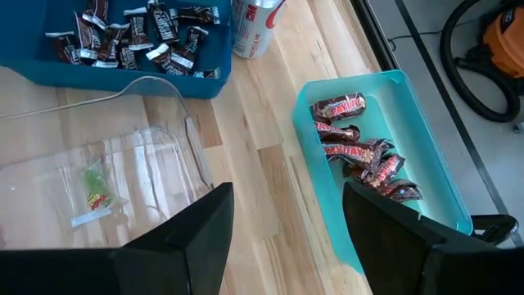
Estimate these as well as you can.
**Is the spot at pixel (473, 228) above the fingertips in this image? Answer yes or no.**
No

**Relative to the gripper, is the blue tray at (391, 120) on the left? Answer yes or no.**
No

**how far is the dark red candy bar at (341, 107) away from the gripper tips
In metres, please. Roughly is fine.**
About 0.32 m

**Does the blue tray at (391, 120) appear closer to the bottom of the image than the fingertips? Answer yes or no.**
No

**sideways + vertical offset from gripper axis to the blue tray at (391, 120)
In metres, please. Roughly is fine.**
0.20 m to the right / 0.06 m down

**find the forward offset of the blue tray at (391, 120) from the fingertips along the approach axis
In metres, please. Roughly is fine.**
About 0.33 m

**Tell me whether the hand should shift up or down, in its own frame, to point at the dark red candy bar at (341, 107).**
Down

